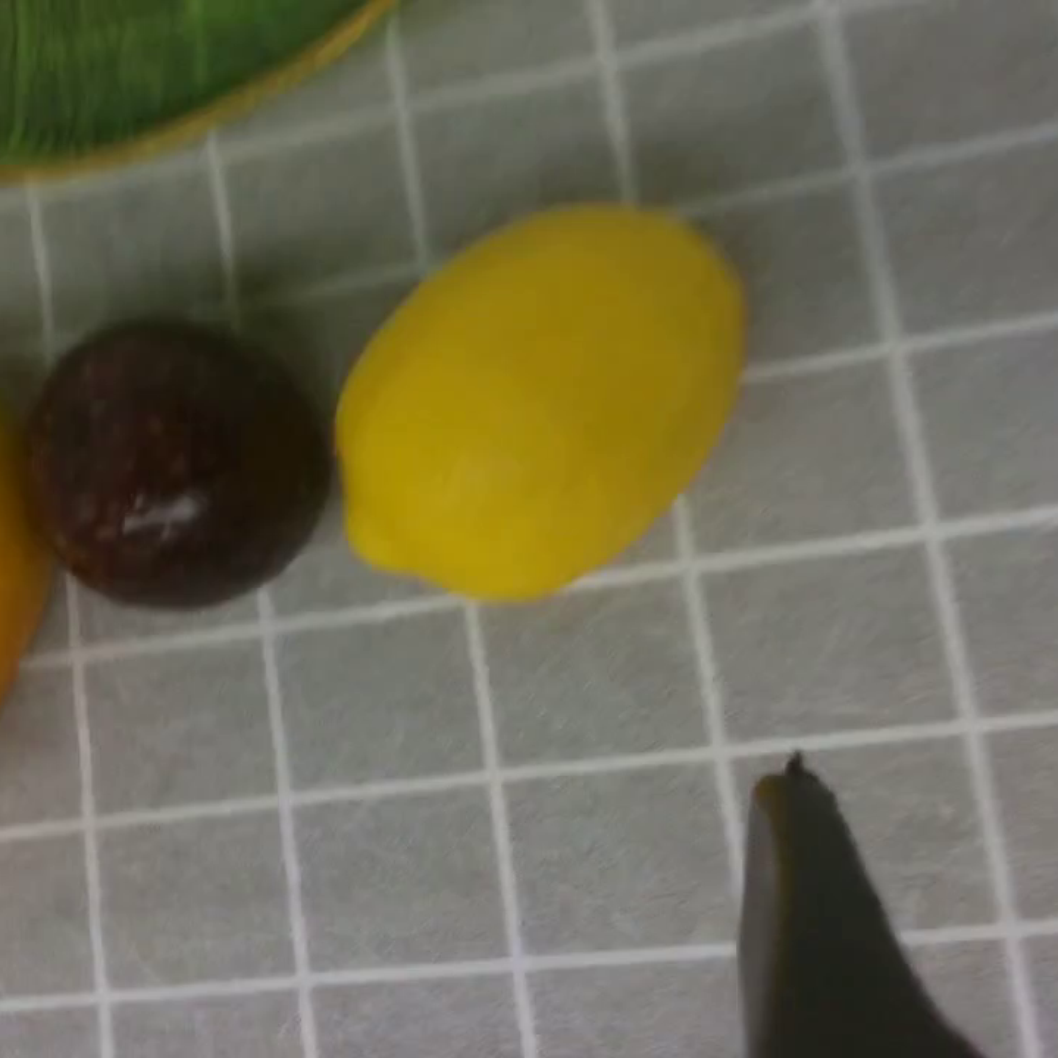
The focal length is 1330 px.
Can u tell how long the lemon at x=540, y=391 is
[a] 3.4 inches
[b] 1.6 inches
[a]
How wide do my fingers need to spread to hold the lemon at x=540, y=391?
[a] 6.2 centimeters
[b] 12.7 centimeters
[a]
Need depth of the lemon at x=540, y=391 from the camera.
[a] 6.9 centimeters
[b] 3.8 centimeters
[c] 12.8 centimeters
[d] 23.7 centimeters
[d]
